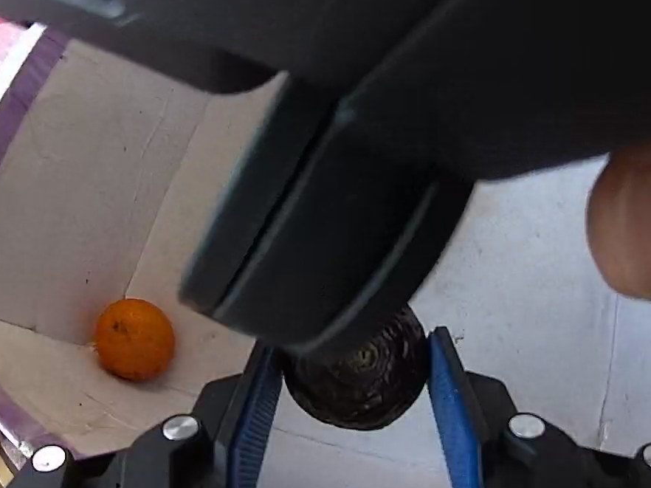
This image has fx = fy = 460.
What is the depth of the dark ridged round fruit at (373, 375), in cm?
11.9
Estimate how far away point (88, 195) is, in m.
0.179
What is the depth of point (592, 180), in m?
0.204
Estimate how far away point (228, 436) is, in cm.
7.6
